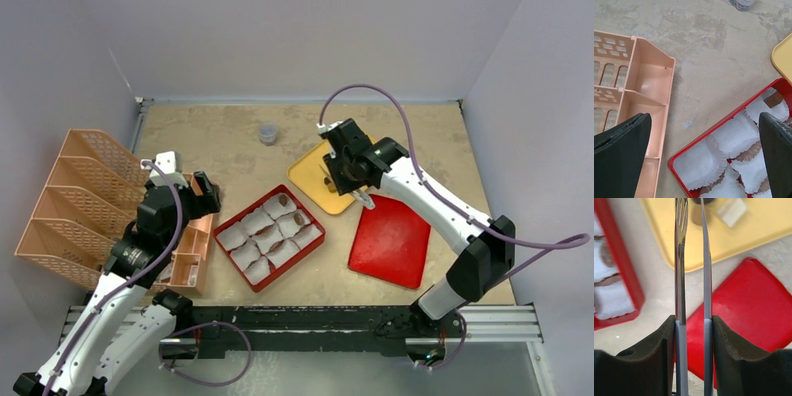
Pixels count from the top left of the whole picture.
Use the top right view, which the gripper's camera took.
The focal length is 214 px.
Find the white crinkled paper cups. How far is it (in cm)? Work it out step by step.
Pixel: (735, 134)
Opposite edges: (719, 149), (754, 122)
Size in the image = sqrt((754 - 719)^2 + (149 - 122)^2) = 44 px
Physical size: about 8.0 cm
Distance = focal length * physical size / size in the image = 214 * 8.0 / 44 = 38.9 cm
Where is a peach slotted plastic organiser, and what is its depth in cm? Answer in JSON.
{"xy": [645, 75], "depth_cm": 38.2}
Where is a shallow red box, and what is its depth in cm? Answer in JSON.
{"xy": [726, 120], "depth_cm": 33.7}
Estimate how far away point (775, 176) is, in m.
0.11
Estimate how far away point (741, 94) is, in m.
0.42
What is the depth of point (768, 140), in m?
0.12
